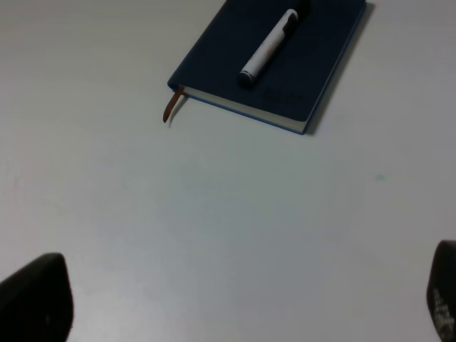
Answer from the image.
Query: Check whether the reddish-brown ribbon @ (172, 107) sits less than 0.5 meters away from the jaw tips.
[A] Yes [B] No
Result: A
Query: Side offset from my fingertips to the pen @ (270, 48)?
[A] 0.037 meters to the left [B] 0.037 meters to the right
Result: B
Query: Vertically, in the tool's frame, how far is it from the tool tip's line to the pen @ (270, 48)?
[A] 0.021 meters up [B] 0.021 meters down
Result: A
